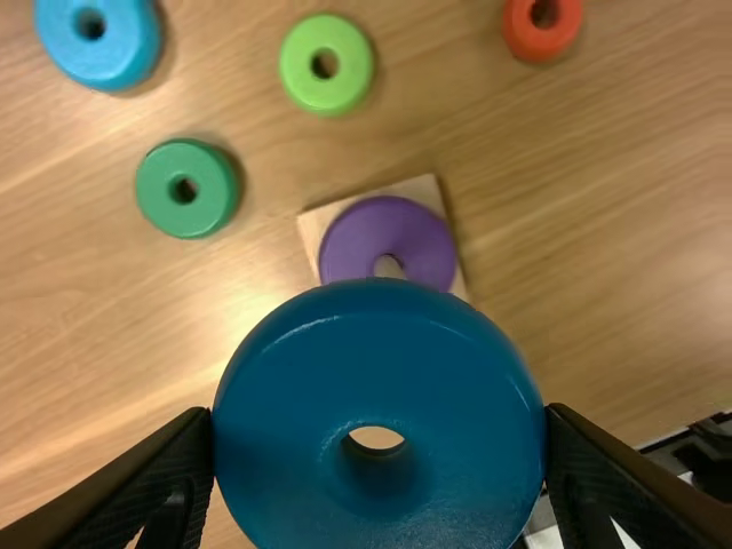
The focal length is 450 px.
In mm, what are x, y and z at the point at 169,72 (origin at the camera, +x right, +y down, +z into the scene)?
(-117, -116, 258)

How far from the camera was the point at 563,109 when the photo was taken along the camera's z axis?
10.56 inches

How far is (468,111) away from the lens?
26.7 cm

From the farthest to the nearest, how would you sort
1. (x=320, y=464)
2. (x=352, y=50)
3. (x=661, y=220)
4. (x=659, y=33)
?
(x=661, y=220) > (x=659, y=33) > (x=352, y=50) > (x=320, y=464)

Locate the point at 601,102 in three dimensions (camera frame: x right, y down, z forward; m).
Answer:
(0.140, -0.103, 0.268)

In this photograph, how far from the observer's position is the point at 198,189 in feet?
0.836

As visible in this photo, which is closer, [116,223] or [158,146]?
[158,146]

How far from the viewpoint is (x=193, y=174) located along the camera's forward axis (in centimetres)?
25.3

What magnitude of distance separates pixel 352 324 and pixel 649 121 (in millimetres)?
277

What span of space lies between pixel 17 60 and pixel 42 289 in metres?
0.137

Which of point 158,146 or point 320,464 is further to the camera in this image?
point 158,146

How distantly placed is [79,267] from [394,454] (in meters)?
0.267

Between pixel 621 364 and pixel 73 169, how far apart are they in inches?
14.79

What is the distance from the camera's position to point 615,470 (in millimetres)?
62

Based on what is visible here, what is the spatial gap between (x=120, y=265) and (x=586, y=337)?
12.14 inches

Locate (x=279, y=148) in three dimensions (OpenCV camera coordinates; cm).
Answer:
(-5.4, -7.5, 26.9)

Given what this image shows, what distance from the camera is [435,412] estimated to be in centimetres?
8.4

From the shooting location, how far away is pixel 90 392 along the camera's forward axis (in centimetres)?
30.1

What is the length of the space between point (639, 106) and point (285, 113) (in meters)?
0.214

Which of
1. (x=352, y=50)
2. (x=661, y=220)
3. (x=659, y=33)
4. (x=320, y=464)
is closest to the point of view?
(x=320, y=464)

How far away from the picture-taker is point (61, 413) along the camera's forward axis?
0.304 metres

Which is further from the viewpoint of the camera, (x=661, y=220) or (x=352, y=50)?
(x=661, y=220)

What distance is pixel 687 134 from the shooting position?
10.74 inches
